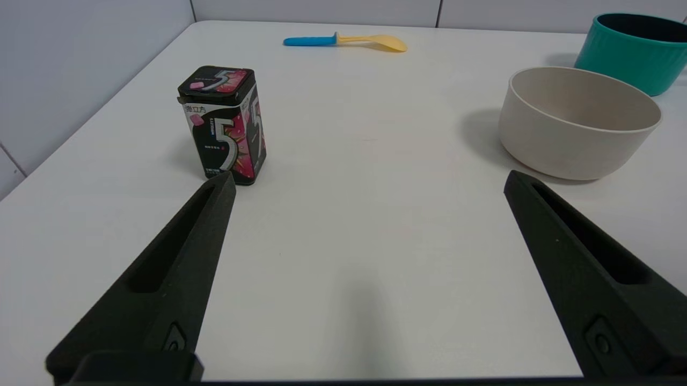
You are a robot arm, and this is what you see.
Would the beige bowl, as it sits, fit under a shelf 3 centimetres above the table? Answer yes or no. No
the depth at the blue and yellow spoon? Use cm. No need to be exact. About 50 centimetres
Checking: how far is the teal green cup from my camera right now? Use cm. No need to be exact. About 38 centimetres
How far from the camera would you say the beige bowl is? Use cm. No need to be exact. About 25 centimetres
